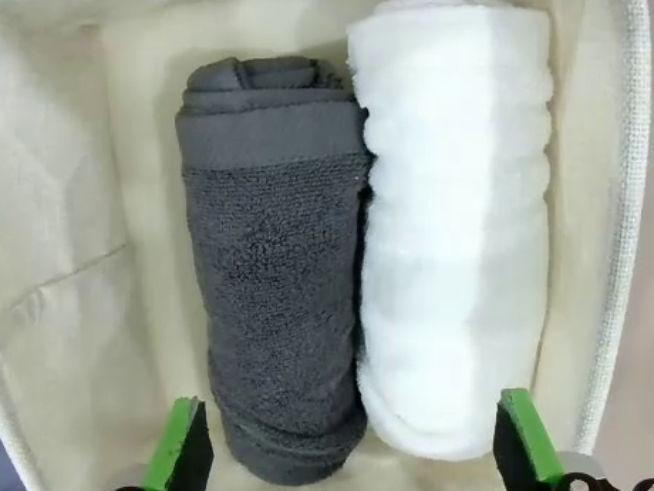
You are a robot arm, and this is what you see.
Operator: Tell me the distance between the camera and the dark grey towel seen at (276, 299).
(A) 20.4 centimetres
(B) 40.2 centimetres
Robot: (A) 20.4 centimetres
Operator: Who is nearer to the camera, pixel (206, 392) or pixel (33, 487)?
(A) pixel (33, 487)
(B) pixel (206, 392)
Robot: (A) pixel (33, 487)
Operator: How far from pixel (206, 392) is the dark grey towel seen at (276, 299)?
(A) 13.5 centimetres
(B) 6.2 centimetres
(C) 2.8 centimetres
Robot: (A) 13.5 centimetres
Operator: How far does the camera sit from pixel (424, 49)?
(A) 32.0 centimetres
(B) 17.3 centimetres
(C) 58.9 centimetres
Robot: (B) 17.3 centimetres
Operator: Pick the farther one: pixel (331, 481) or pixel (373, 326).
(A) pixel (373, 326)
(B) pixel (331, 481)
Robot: (B) pixel (331, 481)
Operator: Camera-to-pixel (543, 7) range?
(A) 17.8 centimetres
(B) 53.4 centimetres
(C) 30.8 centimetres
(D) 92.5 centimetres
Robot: (A) 17.8 centimetres
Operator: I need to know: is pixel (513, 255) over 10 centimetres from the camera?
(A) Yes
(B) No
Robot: (A) Yes
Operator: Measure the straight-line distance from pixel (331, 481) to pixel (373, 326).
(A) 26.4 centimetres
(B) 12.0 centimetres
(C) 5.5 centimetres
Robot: (B) 12.0 centimetres
